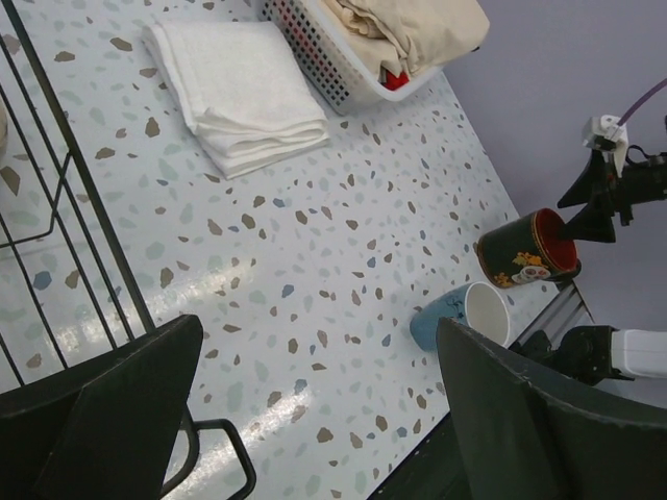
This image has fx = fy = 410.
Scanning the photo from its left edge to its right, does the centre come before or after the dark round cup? Before.
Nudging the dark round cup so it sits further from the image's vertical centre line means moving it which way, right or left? Right.
